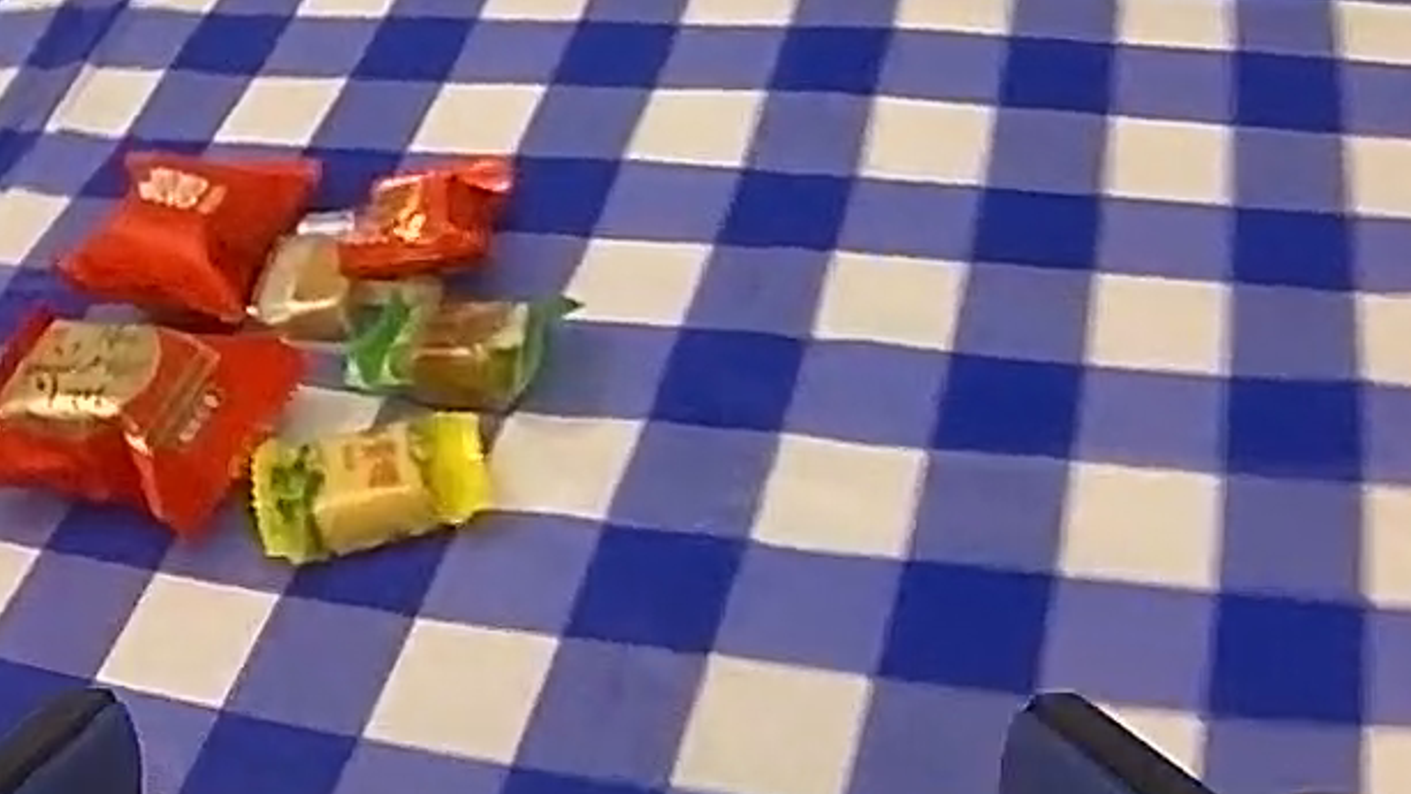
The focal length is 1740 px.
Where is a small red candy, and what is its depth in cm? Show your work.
Pixel: (185, 247)
Endpoints: (129, 188), (264, 264)
Apparent size = √((264 - 129)² + (264 - 188)²) = 155 px
True size ≈ 3.5 cm
Depth = focal length × true size / apparent size = 1740 × 3.5 / 155 = 39.3 cm
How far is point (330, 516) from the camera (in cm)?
31.7
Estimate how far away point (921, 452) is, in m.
0.318
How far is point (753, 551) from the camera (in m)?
0.306
